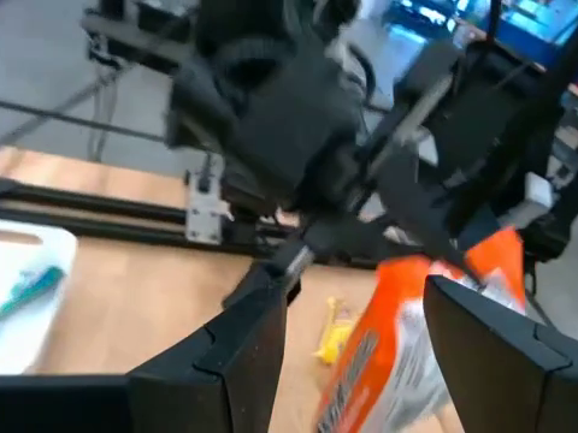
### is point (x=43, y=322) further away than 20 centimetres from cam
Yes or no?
yes

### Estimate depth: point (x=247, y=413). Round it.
7 centimetres

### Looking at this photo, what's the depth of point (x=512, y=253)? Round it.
21 centimetres

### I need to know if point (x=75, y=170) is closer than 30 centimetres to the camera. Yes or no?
no

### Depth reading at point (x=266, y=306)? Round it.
8 centimetres

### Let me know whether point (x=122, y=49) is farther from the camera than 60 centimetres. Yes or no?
yes

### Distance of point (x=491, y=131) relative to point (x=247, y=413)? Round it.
184 centimetres

